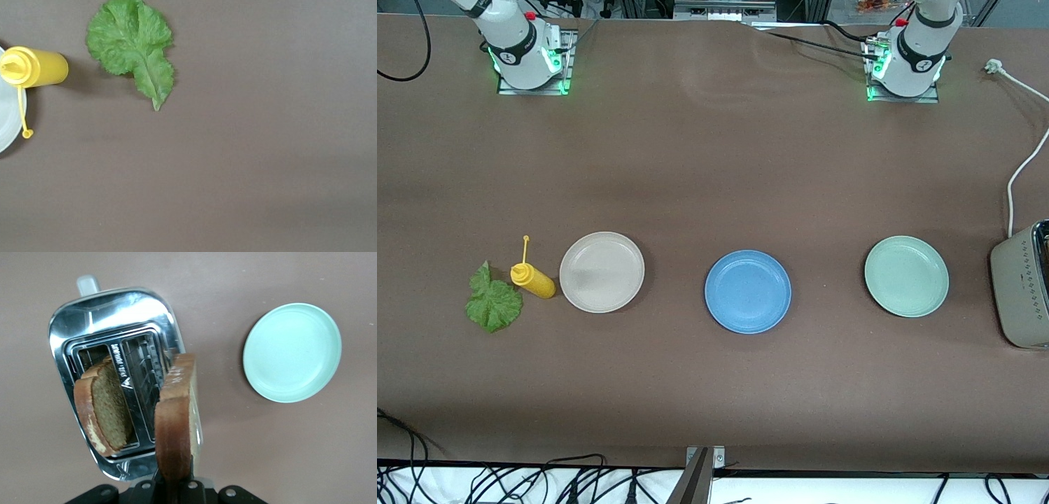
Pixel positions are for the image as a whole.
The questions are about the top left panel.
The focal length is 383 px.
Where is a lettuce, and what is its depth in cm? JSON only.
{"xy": [131, 43], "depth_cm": 56.3}
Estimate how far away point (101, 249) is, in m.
0.66
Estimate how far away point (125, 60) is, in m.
0.56
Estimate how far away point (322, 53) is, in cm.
57.5
